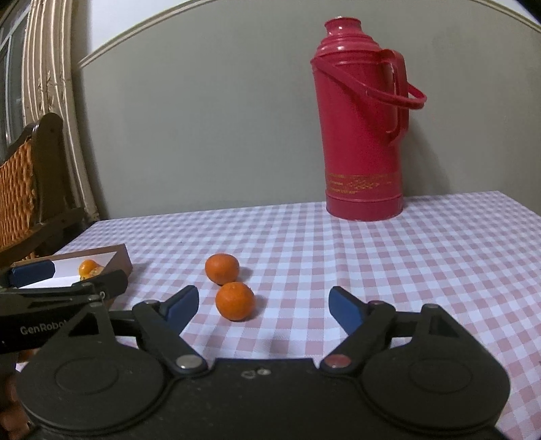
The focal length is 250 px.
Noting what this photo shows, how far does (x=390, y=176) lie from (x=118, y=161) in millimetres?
700

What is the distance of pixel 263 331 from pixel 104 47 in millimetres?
850

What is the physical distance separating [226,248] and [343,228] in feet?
0.619

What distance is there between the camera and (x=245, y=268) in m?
0.328

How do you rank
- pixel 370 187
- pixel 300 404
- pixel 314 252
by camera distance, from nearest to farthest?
pixel 300 404, pixel 314 252, pixel 370 187

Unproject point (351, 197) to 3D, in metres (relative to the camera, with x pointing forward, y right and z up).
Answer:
(0.404, 0.147, 0.054)

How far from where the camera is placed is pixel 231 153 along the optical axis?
56.3 cm

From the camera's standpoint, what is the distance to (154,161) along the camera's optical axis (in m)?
0.612

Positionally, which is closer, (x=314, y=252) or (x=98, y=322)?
(x=98, y=322)

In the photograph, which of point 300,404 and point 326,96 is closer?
point 300,404

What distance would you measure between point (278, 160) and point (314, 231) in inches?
8.64

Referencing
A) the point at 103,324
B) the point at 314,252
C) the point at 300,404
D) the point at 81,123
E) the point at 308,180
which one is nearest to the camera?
the point at 300,404

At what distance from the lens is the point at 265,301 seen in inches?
10.23

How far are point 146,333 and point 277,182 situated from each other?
1.713 feet

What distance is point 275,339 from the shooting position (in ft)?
0.679

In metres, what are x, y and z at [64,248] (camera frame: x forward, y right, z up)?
(0.504, -0.519, -0.049)

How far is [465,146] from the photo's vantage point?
1.386ft

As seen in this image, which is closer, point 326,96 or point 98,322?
point 98,322

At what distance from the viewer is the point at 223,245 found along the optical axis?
0.404 meters

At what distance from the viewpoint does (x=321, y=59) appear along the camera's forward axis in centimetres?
32.9

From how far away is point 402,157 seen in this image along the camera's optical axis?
0.476 meters

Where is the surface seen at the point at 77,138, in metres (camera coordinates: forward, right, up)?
(0.598, -0.591, 0.287)

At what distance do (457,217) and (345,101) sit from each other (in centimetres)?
28.1
